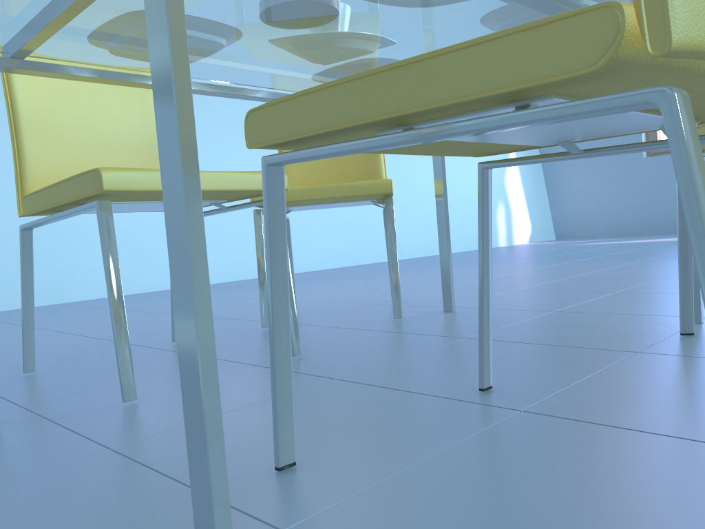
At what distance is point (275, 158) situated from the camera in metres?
0.59

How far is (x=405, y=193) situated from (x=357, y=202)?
3092mm

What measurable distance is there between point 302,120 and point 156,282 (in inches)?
123

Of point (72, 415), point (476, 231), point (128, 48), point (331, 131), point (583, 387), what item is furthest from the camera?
point (476, 231)

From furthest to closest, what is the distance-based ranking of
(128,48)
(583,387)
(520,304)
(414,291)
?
(414,291)
(520,304)
(128,48)
(583,387)

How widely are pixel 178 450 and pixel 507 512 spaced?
0.41 m

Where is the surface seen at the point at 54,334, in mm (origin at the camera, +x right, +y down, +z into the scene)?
(-941, 220, 1925)

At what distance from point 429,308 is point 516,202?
4333 millimetres

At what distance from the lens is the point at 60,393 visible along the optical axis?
3.58 feet

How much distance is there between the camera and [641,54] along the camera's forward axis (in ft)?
1.21

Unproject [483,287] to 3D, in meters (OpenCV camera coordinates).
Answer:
(0.19, 0.03, 0.87)

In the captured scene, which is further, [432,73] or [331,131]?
[331,131]

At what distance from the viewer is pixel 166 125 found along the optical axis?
0.45 metres

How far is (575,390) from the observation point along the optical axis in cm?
86

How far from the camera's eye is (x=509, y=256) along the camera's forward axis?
4075 mm

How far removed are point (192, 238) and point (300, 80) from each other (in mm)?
940

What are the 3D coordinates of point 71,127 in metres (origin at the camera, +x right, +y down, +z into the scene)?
(-0.61, -0.29, 1.32)

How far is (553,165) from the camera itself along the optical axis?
6.25 metres

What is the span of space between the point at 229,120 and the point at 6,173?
1.32 m

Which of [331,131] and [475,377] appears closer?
[331,131]

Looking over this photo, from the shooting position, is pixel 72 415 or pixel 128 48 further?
pixel 128 48

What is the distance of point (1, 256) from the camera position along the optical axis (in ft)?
9.73

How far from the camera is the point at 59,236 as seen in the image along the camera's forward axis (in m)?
3.14
